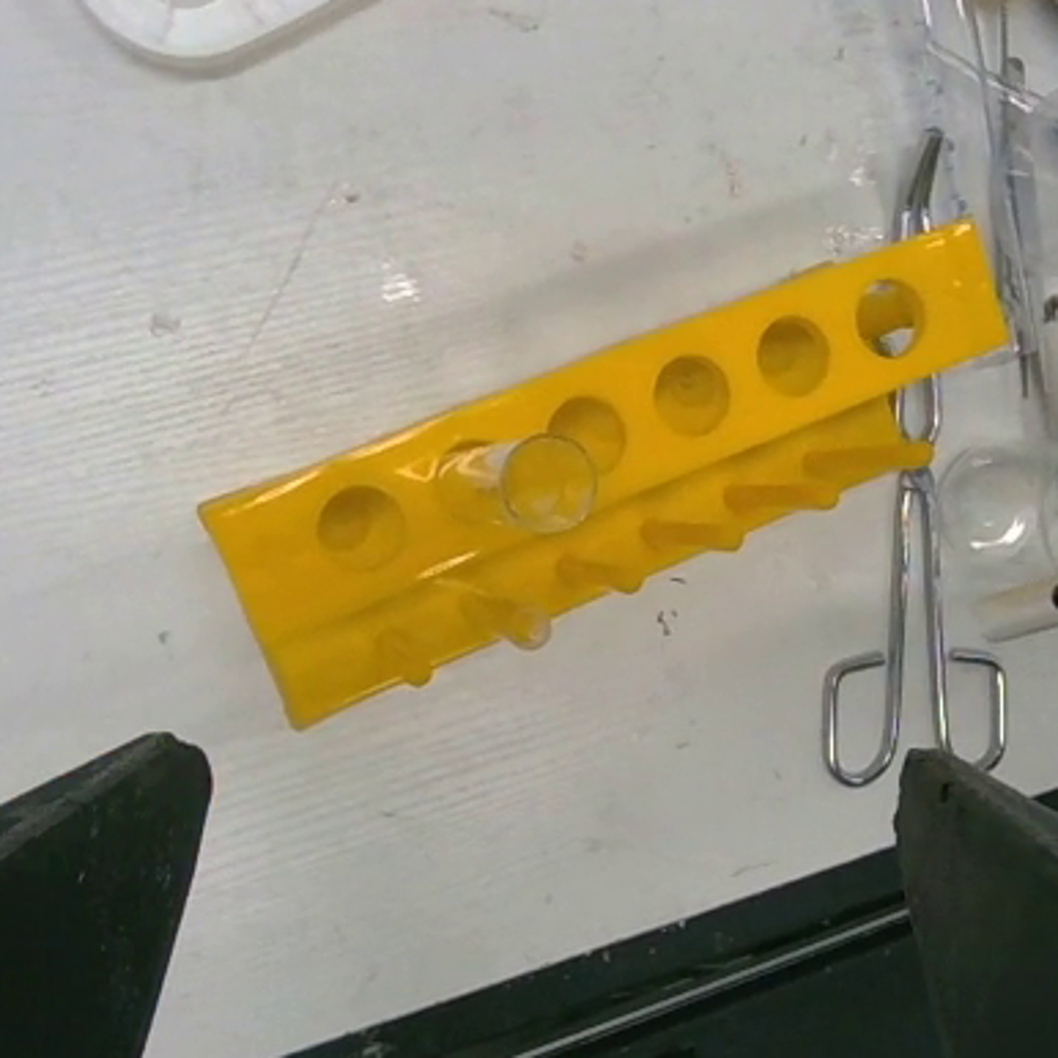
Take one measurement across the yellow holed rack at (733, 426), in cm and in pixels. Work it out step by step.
True size ≈ 22.5 cm
Opposite edges: (251, 620), (1004, 331)
Apparent size = √((1004 - 251)² + (620 - 331)²) = 807 px
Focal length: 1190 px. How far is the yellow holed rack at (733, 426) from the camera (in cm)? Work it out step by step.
Distance from the camera = focal length × true size / apparent size = 1190 × 22.5 / 807 = 33.2 cm
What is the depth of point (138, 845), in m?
0.128
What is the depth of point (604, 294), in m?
0.403
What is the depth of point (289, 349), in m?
0.378
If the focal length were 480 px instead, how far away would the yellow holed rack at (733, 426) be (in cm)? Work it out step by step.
Distance from the camera = focal length × true size / apparent size = 480 × 22.5 / 807 = 13.4 cm
